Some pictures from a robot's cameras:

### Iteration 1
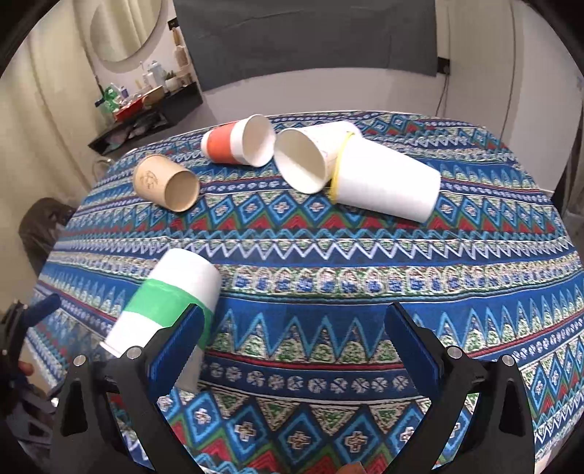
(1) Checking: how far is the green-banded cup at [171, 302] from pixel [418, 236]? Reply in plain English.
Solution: It comes to 20.8cm.

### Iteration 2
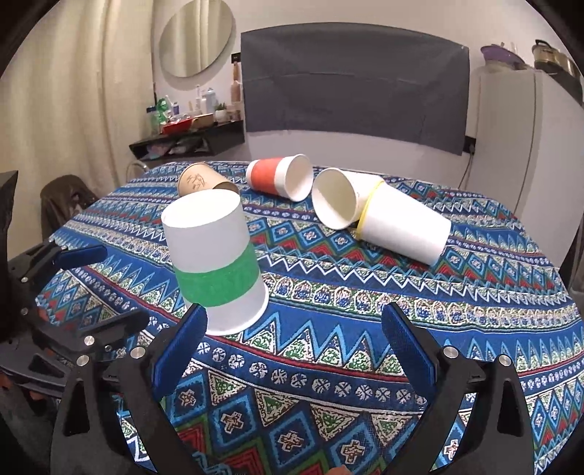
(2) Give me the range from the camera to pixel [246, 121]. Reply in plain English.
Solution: Looks like 108.1cm.
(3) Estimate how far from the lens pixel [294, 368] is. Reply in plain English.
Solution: The depth is 13.5cm.
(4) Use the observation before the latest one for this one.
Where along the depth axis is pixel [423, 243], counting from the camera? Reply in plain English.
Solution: 18.1cm or so.
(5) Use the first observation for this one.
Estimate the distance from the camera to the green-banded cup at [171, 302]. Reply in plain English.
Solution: Looks like 11.9cm.
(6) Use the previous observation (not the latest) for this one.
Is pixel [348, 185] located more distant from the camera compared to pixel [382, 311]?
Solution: yes
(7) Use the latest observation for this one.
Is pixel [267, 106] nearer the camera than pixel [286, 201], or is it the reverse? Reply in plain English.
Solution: The nearer one is pixel [286, 201].
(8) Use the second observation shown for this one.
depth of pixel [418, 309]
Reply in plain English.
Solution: The depth is 17.0cm.
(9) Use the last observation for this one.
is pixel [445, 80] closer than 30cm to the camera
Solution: no
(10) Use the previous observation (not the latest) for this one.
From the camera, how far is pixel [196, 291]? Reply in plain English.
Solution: Pixel [196, 291] sits about 13.5cm away.
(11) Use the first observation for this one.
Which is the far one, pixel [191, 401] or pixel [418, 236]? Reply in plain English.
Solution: Pixel [418, 236] is further.
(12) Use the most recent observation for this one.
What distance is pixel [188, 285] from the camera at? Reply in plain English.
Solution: That's 13.5cm.
